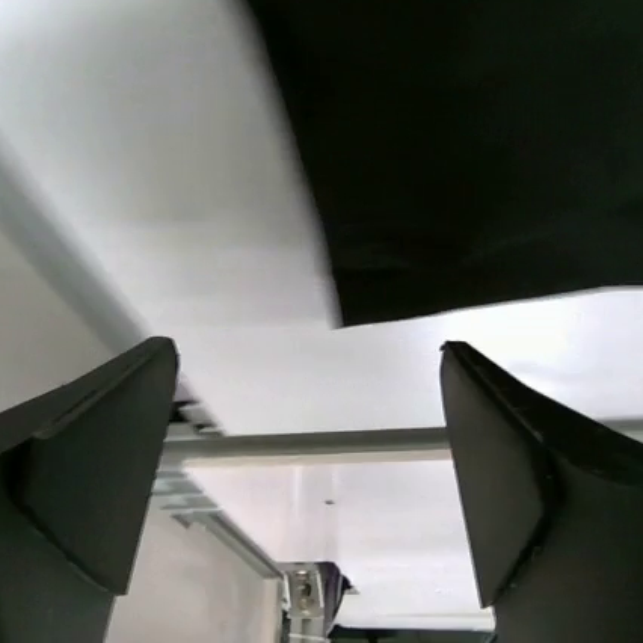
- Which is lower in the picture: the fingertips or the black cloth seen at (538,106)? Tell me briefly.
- The fingertips are lower in the picture.
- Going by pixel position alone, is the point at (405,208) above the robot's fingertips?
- Yes.
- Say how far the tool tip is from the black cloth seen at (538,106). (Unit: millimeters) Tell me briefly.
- Measured from the fingertips, the black cloth seen at (538,106) is 83 millimeters away.
